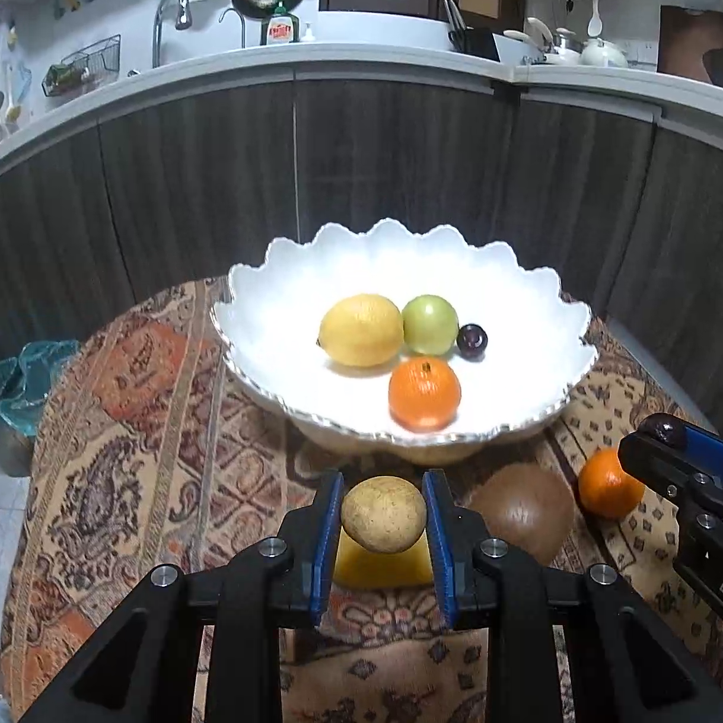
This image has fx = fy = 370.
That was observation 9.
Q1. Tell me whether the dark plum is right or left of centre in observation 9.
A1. right

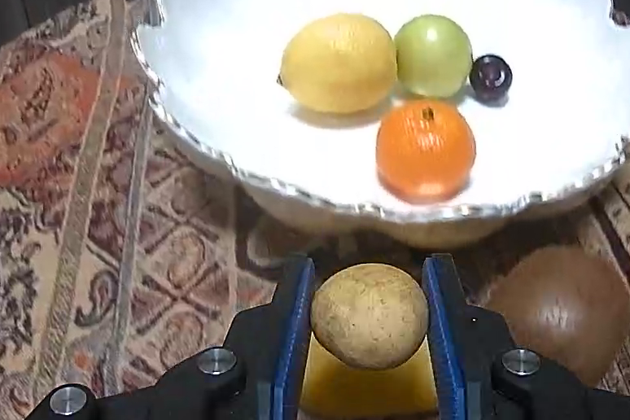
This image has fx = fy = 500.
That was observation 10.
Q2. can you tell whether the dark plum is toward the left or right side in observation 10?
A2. right

